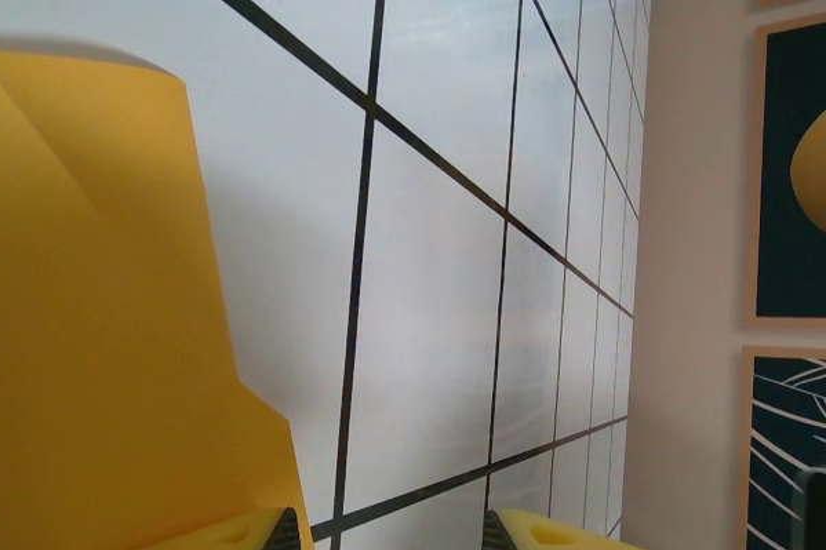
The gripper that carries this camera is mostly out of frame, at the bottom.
The straight-line distance between the gripper tips and the thin orange-yellow paper sheet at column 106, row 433 is 48 mm.
